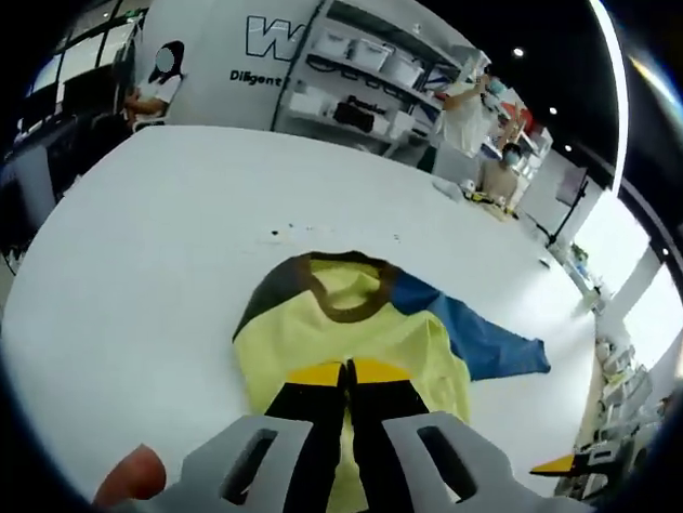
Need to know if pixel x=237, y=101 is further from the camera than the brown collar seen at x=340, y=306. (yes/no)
yes

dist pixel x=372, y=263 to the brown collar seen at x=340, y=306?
approximately 7.2 centimeters

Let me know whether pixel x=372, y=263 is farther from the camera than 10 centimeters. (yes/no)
yes

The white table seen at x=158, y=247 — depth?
approximately 22.2 centimeters

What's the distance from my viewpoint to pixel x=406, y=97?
approximately 221.5 centimeters

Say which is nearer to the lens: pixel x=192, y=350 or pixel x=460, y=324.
pixel x=192, y=350

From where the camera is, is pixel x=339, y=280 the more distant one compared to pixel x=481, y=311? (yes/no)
no

